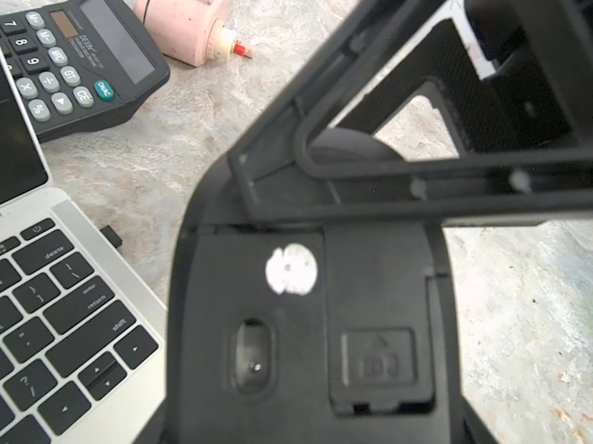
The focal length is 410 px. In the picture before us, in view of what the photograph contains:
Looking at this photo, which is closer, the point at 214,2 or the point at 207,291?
the point at 207,291

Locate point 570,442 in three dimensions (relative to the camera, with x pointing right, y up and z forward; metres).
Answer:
(0.190, -0.141, 0.288)

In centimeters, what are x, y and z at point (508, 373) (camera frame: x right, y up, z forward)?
(15.5, -10.2, 30.2)

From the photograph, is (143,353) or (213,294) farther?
(143,353)

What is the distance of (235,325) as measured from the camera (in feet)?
0.246

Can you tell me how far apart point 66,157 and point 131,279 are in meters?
0.103

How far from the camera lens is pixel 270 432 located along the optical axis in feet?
0.237

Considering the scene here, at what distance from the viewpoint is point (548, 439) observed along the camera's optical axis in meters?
0.284

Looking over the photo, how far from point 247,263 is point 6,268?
0.216 meters

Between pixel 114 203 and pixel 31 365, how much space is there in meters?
0.102

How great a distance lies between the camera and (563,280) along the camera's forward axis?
0.374 metres

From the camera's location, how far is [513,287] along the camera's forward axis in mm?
350

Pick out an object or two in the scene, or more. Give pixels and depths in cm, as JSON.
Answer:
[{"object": "calculator", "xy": [114, 53], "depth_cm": 31.3}, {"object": "mouse", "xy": [291, 426], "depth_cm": 7.2}]

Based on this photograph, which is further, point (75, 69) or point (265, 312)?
point (75, 69)

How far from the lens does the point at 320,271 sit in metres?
0.076

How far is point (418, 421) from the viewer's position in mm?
72

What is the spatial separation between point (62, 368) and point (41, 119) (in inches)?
6.07

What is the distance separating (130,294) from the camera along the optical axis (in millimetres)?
249
